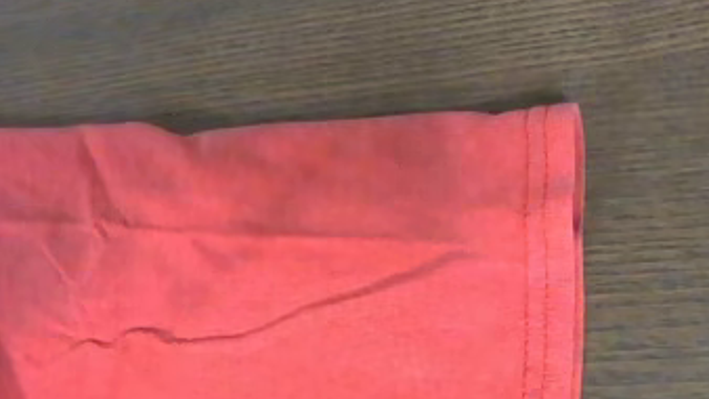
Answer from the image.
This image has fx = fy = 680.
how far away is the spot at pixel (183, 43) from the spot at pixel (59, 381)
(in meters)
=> 0.125 meters
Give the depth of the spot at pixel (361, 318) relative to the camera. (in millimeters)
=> 215 millimeters
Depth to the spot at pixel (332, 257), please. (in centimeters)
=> 22.2 centimeters
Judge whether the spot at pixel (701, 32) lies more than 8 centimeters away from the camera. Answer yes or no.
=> Yes
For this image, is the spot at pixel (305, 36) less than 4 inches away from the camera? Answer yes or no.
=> No
